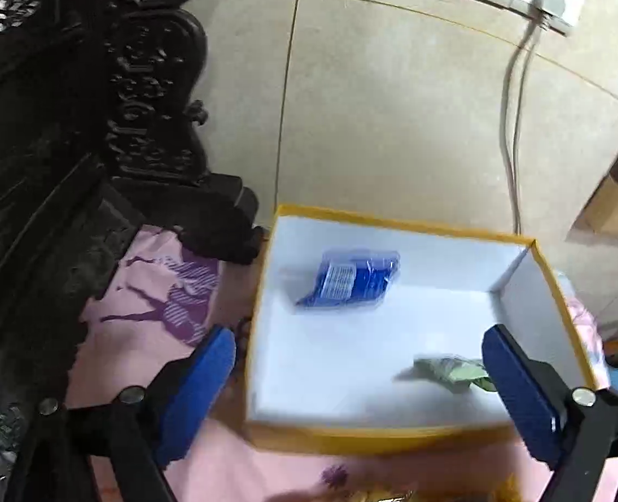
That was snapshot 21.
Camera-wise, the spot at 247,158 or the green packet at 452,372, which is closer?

The green packet at 452,372

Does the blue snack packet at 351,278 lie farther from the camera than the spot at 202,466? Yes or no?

Yes

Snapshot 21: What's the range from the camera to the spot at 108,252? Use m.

0.342 m

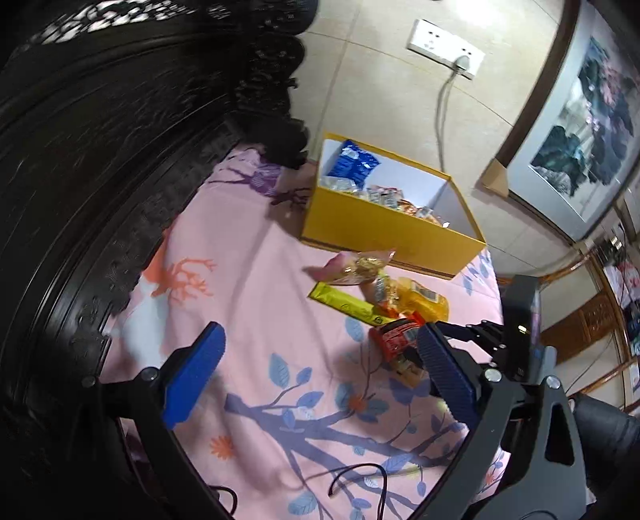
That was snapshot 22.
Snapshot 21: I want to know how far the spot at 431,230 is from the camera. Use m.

0.361 m

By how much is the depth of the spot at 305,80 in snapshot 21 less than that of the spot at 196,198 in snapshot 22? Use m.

0.074 m

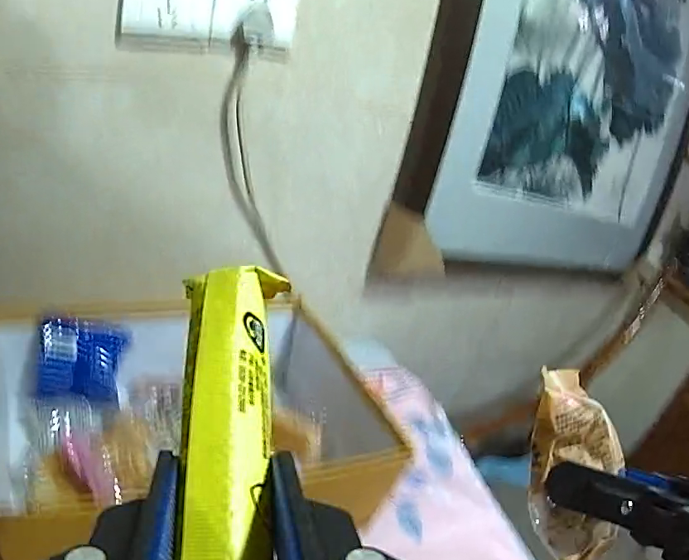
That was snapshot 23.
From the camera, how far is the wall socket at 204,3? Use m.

0.422 m

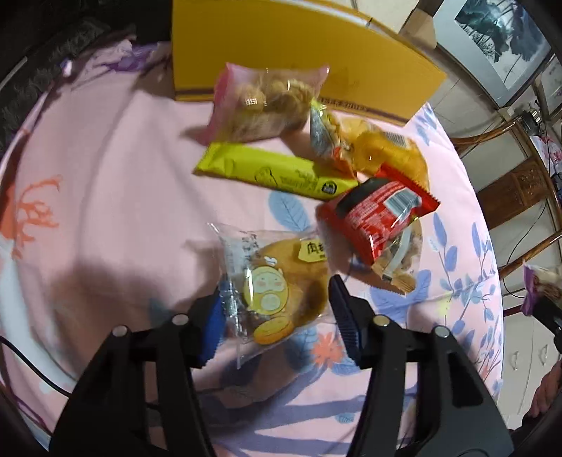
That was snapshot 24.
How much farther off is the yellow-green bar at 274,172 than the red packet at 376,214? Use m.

0.024 m

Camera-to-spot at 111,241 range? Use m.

0.123 m

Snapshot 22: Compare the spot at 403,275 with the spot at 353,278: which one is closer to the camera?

The spot at 353,278

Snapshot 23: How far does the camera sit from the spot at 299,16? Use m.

0.476 m

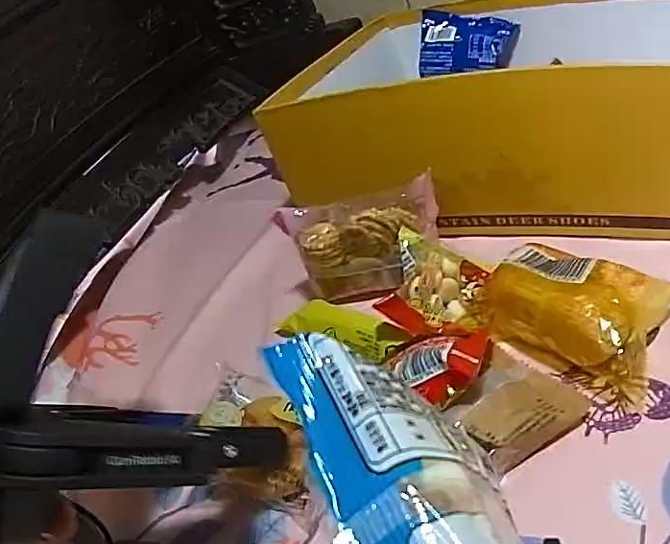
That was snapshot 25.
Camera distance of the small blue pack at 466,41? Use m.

0.509 m

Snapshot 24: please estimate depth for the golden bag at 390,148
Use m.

0.182 m

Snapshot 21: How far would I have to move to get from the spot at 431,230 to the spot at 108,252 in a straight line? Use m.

0.376 m

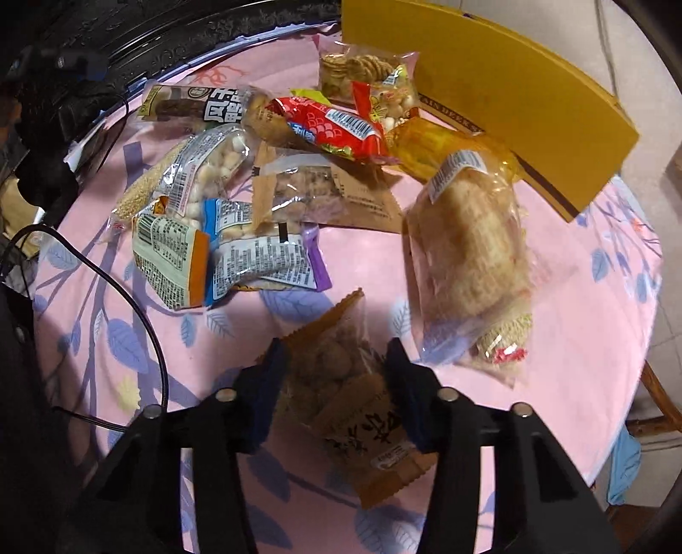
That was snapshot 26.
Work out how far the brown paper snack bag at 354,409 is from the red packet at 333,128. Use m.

0.138 m

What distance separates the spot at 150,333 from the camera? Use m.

0.135 m

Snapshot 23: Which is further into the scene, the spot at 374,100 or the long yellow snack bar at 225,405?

The spot at 374,100

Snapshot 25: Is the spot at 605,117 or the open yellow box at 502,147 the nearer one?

The spot at 605,117

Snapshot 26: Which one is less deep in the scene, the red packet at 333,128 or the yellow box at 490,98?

The red packet

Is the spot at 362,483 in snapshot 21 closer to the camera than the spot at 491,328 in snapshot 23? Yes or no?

Yes

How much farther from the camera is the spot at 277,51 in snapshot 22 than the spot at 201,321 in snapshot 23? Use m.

0.227 m

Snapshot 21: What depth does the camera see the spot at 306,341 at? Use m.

0.377 m

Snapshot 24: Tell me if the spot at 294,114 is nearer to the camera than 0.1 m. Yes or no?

No

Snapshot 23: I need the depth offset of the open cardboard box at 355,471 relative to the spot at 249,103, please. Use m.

-0.137 m

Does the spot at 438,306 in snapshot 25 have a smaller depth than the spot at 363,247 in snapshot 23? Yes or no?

Yes

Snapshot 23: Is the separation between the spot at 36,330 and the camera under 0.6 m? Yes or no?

Yes

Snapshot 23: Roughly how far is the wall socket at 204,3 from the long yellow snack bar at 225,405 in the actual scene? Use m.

0.438 m

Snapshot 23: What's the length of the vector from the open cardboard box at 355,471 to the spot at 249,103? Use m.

0.368 m

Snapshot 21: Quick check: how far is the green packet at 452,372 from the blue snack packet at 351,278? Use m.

0.158 m

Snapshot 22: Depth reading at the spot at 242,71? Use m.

0.388 m

